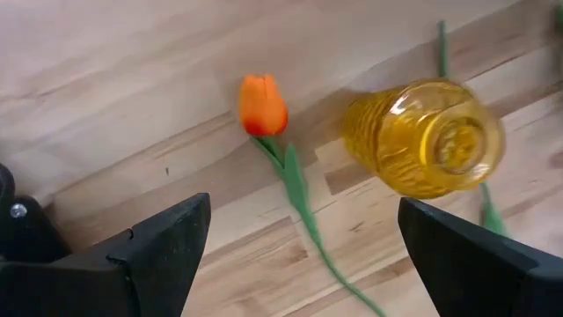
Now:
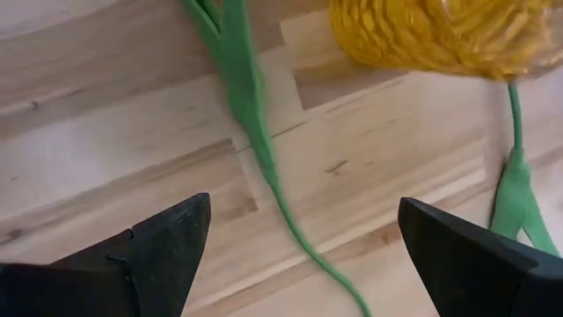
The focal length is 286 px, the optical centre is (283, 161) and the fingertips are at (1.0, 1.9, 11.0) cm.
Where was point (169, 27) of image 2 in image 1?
[254, 162]
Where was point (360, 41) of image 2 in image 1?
[357, 156]
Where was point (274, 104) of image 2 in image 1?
[313, 193]
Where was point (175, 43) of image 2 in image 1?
[258, 169]
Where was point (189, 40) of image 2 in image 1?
[265, 166]
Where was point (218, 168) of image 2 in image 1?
[283, 233]
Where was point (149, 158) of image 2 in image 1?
[246, 231]
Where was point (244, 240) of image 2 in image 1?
[301, 276]
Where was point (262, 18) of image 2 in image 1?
[304, 148]
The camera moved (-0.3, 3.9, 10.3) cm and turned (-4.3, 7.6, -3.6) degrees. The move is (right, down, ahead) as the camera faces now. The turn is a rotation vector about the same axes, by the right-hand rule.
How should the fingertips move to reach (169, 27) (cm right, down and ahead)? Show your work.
Match in image 1: (254, 162)
Lens distortion: small
With the camera's turn undone = (254, 162) rotated by (4.3, -7.6, 3.6) degrees = (215, 137)
Parallax in y = 137 - 27 = 110 px
Pixels from centre = 137 - 161 = -24 px
Depth = (focal length * move down - pixels from centre * move ahead) / parallax = (286 * 3.9 - (-24) * 10.3) / 110 = (1115.4 - (-247.2)) / 110 = 1362.6 / 110 = 12.4 cm
Right of the camera = (x - centre x) * depth / focal length = (169 - 283) * 12.4 / 286 = -4.9 cm
Down from the camera = (y - centre y) * depth / focal length = (27 - 161) * 12.4 / 286 = -5.8 cm
From the fingertips = (right, down, depth) - fingertips = (-4.9, -5.8, 12.4) - (1.0, 1.9, 11.0) = (-5.9, -7.7, 1.4) cm
Would closing now pinch that exact spot? no
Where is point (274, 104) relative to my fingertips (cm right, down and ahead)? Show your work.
Match in image 1: (313, 193)
Lens distortion: small
With the camera's turn undone = (313, 193) rotated by (4.3, -7.6, 3.6) degrees = (274, 172)
Parallax in y = 172 - 104 = 68 px
Pixels from centre = 172 - 161 = 11 px
Depth = (focal length * move down - pixels from centre * move ahead) / parallax = (286 * 3.9 - 11 * 10.3) / 68 = (1115.4 - 113.3) / 68 = 1002.1 / 68 = 14.7 cm
Right of the camera = (x - centre x) * depth / focal length = (274 - 283) * 14.7 / 286 = -0.5 cm
Down from the camera = (y - centre y) * depth / focal length = (104 - 161) * 14.7 / 286 = -2.9 cm
From the fingertips = (right, down, depth) - fingertips = (-0.5, -2.9, 14.7) - (1.0, 1.9, 11.0) = (-1.5, -4.8, 3.7) cm
Would closing now pinch that exact spot? no
